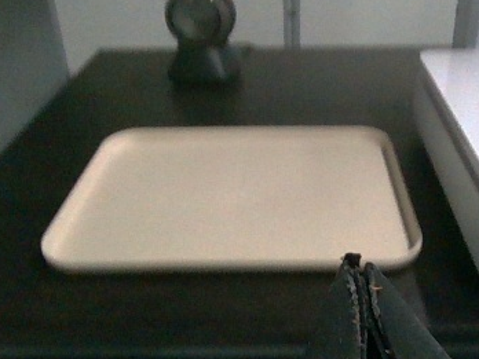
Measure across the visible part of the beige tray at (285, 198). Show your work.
Physical span ≈ 29.8 cm
Edge pixels: (66, 200), (407, 197)
Span in the image = √((407 − 66)² + (200 − 197)²) = 341 px
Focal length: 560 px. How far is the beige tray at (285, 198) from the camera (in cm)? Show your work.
Depth = focal length × physical span / span in the image = 560 × 29.8 / 341 = 48.9 cm
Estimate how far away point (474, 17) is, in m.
0.66
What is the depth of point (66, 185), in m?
0.53
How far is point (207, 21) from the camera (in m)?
0.70
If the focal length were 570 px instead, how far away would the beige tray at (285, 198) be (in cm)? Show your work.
Depth = focal length × physical span / span in the image = 570 × 29.8 / 341 = 49.8 cm
